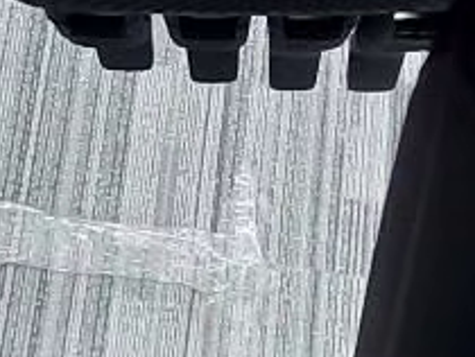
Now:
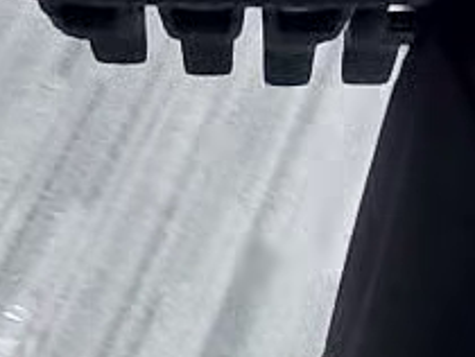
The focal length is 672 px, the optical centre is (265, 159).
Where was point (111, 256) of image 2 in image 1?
[302, 122]
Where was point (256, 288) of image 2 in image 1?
hidden
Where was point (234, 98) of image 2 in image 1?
out of view
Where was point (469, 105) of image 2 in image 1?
on the gripper
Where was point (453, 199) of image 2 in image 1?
on the gripper
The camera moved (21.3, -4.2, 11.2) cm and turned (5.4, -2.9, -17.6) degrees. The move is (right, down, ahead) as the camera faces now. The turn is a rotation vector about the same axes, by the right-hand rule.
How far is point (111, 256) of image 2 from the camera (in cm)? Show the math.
In image 1: (302, 122)
Lens distortion: small
Without the rotation = (302, 122) rotated by (-5.4, 2.9, 17.6) degrees = (336, 203)
Parallax in x = 336 - 111 = 225 px
Pixels from centre = 336 - 265 = 71 px
Depth = (focal length * move right - pixels from centre * move ahead) / parallax = (672 * 21.3 - 71 * 11.2) / 225 = (14313.6 - 795.2) / 225 = 13518.4 / 225 = 60.1 cm
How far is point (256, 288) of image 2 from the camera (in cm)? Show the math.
In image 1: hidden, so can't triangulate
Depth by eye ~ 64.4 cm
